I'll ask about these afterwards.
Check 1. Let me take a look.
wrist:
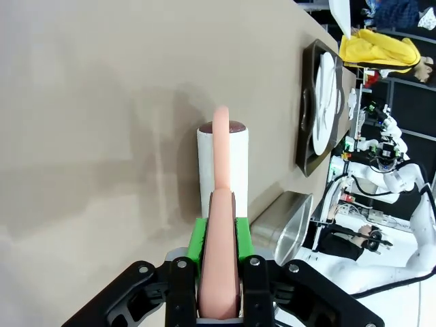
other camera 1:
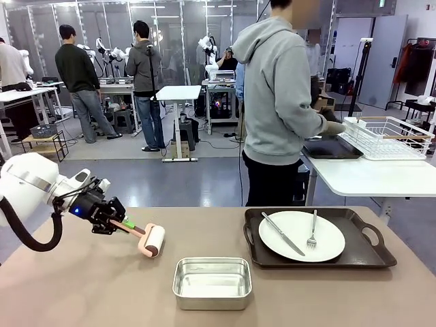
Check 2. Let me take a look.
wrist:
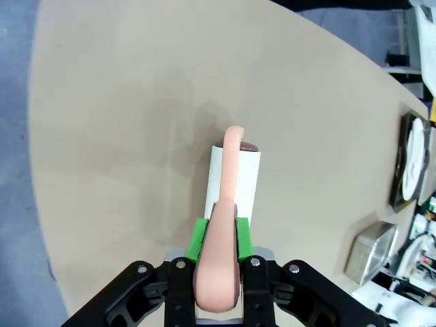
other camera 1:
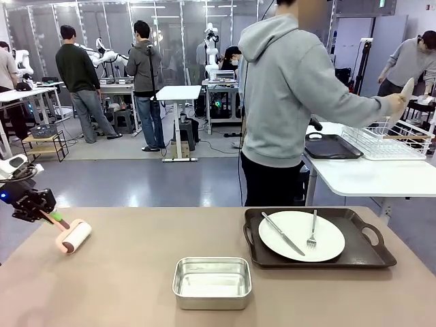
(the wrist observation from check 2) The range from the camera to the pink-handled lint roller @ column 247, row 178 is 21 cm.
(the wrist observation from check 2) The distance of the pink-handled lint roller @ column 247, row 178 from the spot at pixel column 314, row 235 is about 23 cm.
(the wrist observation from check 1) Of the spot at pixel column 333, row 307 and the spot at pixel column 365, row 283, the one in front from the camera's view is the spot at pixel column 333, row 307.
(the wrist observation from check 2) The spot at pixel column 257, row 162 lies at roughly 21 cm from the camera.
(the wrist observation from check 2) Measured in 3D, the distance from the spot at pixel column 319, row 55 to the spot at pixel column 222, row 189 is 25 cm.
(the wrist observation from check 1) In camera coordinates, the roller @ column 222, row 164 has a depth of 17 cm.
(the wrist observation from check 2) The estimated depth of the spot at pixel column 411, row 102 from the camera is 57 cm.
